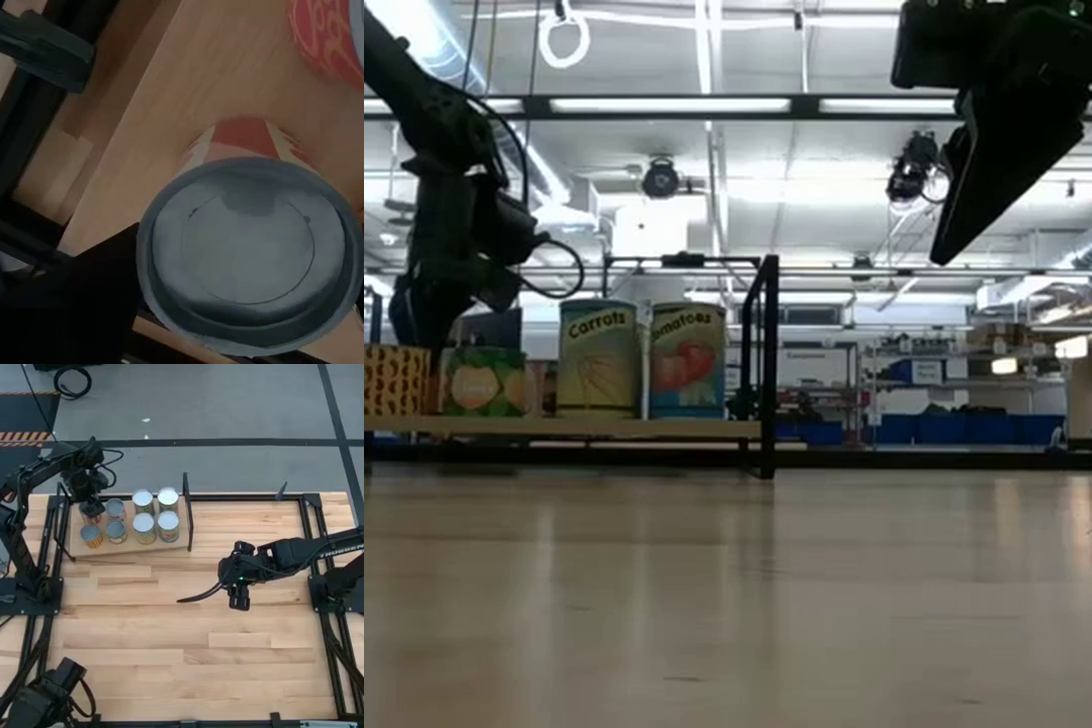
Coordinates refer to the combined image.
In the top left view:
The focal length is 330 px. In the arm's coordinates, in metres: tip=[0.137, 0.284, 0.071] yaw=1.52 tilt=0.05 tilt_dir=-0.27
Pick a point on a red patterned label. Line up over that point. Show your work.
Red patterned label: at (327, 41)
Where the gripper would land: (252, 242)
Error right in the image: about 0.021 m
Error up in the image: about 0.062 m
Image right, in the arm's axes = (cos(yaw), sin(yaw)) = (cos(1.52), sin(1.52)) = (0.051, 0.999)
Image up, in the arm's axes = (-sin(yaw), cos(yaw)) = (-0.999, 0.051)
Move = error right * image right + error up * image up = 0.021 * (0.051, 0.999) + 0.062 * (-0.999, 0.051) = (-0.061, 0.024) m
New position = tip + move = (0.137, 0.284) + (-0.061, 0.024) = (0.076, 0.308) m
Distance to move = sqrt((-0.061)^2 + 0.024^2) = 0.066 m
Lined up to begin with (within 0.02 m)? 0.066 >= 0.02, so no
